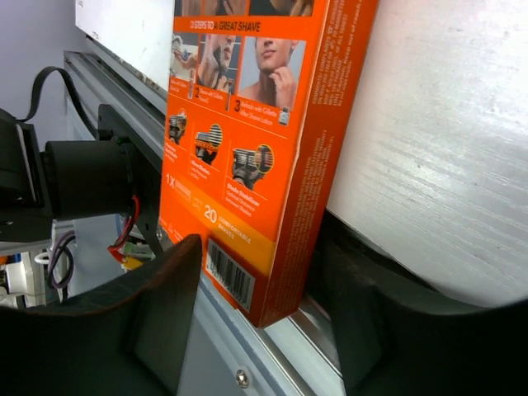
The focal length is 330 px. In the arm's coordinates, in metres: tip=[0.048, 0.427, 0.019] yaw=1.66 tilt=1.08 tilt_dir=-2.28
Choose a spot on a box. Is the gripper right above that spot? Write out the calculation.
Box: at (265, 70)
Going straight down, the gripper lands at: (255, 237)
Offset right in the image ≈ 0.023 m
Offset up in the image ≈ 0.067 m
Image right, in the arm's axes = (cos(yaw), sin(yaw)) = (cos(1.66), sin(1.66)) = (-0.089, 0.996)
Image up, in the arm's axes = (-sin(yaw), cos(yaw)) = (-0.996, -0.089)
Move = offset right · image right + offset up · image up = 0.023 · (-0.089, 0.996) + 0.067 · (-0.996, -0.089) = (-0.069, 0.017) m
New position = tip + move = (0.048, 0.427) + (-0.069, 0.017) = (-0.021, 0.444) m
Length of the move = √((-0.069)² + 0.017²) = 0.071 m
Lined up (within 0.02 m)? 0.071 ≥ 0.02, so no
